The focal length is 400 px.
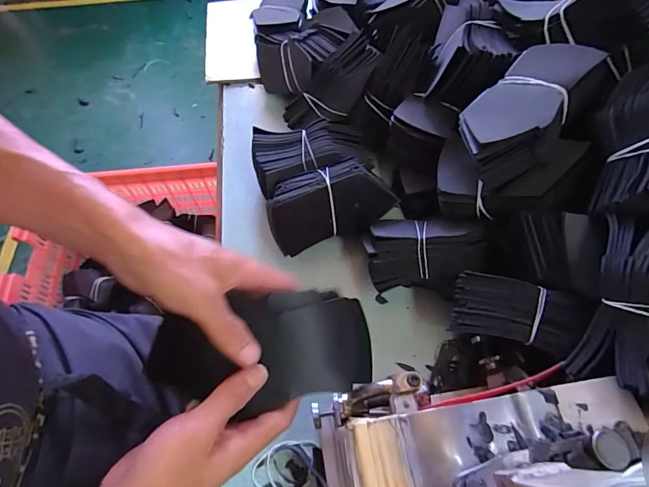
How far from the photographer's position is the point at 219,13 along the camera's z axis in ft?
2.346

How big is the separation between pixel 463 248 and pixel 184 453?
1.055 ft

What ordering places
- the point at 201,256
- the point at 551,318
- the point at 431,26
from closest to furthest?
the point at 201,256
the point at 551,318
the point at 431,26

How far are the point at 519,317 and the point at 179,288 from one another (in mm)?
294

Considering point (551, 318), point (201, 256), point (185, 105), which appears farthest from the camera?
point (185, 105)

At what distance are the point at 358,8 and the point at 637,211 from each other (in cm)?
51.2

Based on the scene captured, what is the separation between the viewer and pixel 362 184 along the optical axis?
1.501ft

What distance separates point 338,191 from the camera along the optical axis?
45.5 cm

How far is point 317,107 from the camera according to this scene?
531 millimetres

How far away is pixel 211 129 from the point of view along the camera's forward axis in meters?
1.740

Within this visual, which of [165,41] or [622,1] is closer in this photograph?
[622,1]

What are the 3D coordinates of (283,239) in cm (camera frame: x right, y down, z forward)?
(-4.9, -0.5, 47.6)

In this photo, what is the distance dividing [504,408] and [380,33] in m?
0.519

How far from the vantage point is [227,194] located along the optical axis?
1.870ft

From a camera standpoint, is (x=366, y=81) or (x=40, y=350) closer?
(x=40, y=350)

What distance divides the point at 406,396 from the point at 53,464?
27.4 cm

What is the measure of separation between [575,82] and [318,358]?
338mm

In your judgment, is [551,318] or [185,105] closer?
[551,318]

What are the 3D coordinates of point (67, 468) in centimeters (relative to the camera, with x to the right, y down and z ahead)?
(-19.7, 17.3, 30.9)

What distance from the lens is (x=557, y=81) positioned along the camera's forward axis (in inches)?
14.65

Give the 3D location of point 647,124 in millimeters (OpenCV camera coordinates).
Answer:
(267, -99, 333)

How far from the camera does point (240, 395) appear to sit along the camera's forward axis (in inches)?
11.10

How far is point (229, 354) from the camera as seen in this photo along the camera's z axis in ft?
0.923
